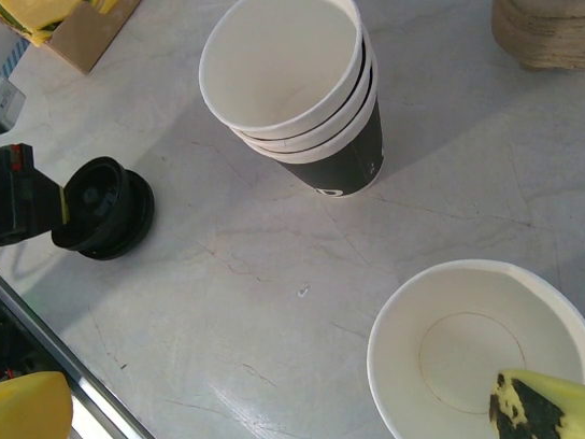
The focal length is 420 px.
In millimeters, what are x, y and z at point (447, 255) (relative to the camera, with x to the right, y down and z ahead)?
(106, 25, 294)

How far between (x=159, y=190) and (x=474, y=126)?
277 mm

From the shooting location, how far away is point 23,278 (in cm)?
43.3

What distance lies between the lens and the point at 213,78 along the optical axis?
0.757ft

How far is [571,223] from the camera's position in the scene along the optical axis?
0.274 meters

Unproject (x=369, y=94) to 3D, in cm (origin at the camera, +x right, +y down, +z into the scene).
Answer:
(4.0, -6.6, 22.7)

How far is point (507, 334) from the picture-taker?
268mm

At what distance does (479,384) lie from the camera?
26.4 centimetres

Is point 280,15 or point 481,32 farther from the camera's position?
point 481,32

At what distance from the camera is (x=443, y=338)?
279mm

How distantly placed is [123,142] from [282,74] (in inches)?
9.54

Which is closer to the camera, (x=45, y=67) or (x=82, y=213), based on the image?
(x=82, y=213)

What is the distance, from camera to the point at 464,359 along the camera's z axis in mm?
271

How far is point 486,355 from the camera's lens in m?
0.268

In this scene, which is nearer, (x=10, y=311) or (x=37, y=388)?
(x=37, y=388)

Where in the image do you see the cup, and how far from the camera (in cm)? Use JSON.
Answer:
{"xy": [471, 351], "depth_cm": 27.1}

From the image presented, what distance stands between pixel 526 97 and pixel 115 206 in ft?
1.086

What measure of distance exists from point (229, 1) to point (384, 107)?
21.8cm
